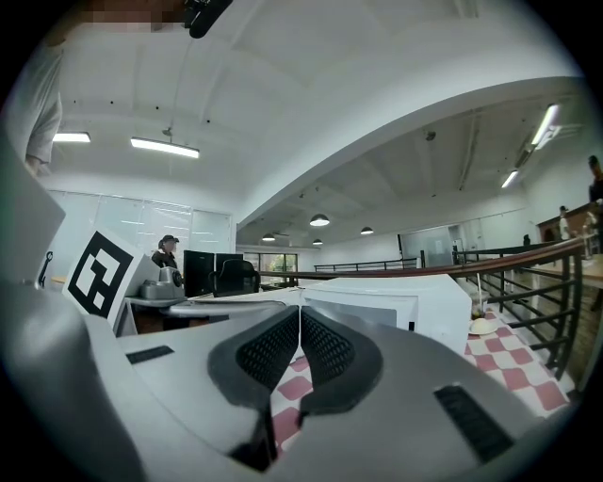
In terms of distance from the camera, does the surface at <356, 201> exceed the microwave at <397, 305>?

Yep

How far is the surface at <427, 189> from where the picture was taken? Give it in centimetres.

402.3 centimetres

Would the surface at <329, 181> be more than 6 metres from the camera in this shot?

Nope

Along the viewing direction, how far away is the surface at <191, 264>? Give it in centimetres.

118.8 centimetres

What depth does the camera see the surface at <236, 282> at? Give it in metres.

1.244 metres

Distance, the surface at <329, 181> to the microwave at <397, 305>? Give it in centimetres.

420.8 centimetres

